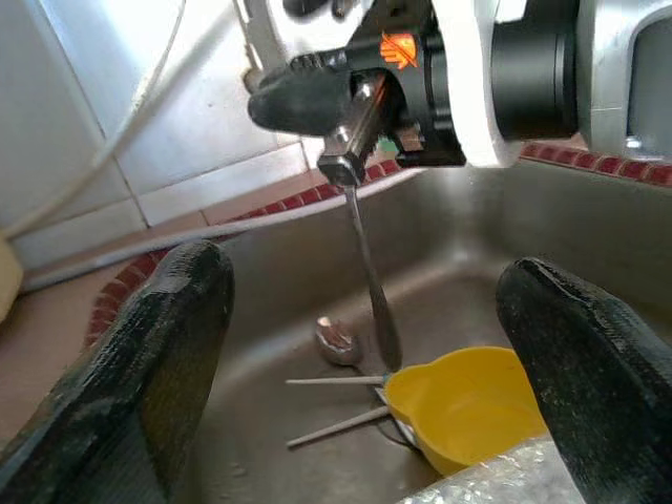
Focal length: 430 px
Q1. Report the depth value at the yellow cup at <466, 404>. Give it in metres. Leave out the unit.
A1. 0.328

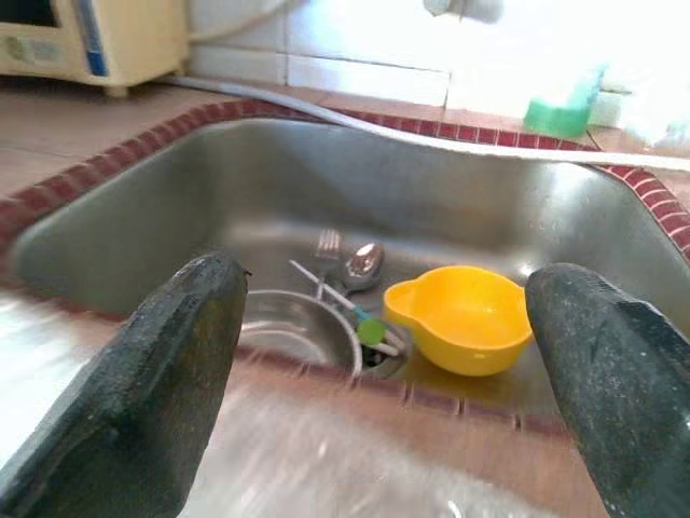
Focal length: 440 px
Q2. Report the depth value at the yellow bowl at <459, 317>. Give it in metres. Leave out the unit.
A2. 0.403

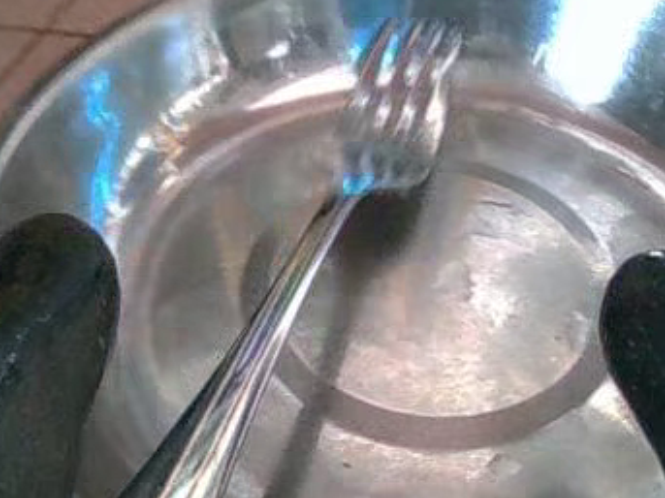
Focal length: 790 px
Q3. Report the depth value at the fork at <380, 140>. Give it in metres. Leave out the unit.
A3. 0.169

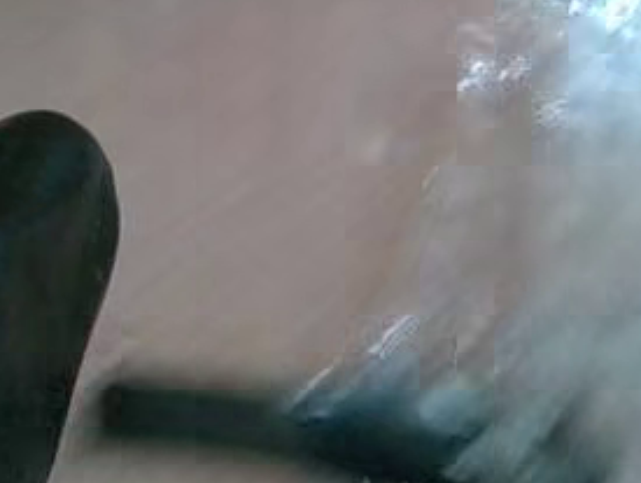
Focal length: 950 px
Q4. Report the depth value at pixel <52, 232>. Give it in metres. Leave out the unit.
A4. 0.086

